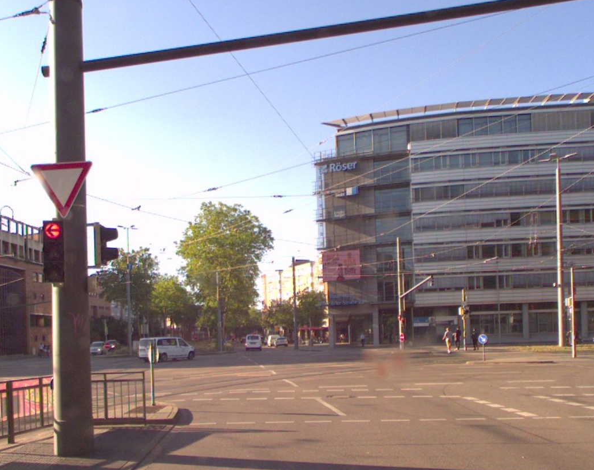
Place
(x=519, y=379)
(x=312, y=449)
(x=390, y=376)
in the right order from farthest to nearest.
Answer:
(x=390, y=376)
(x=519, y=379)
(x=312, y=449)

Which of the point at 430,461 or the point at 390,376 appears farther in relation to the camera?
the point at 390,376

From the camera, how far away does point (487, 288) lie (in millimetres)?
60603

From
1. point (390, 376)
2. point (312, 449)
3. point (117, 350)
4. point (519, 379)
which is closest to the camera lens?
point (312, 449)

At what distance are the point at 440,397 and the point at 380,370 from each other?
9.74 meters

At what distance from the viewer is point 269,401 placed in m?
13.1

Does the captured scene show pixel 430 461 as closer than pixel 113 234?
Yes

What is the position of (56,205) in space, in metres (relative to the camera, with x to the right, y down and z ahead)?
(-3.25, -0.39, 7.44)

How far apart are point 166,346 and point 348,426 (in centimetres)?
3340

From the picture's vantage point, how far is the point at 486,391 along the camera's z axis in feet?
48.1

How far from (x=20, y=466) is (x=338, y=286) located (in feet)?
194

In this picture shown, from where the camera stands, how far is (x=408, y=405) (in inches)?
472

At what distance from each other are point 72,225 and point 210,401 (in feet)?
23.5

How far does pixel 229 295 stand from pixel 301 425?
69695mm

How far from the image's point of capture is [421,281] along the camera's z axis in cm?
6129

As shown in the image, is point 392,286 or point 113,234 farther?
point 392,286

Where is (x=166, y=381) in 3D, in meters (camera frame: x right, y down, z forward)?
(-4.94, 5.38, 19.97)

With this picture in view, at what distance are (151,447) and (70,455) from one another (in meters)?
1.10

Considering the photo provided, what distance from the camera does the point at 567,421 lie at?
9.56m

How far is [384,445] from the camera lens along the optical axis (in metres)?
7.49

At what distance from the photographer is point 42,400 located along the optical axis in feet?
28.6

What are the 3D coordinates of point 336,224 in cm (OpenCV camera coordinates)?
(434, -108, 6607)

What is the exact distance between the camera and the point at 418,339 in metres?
62.3
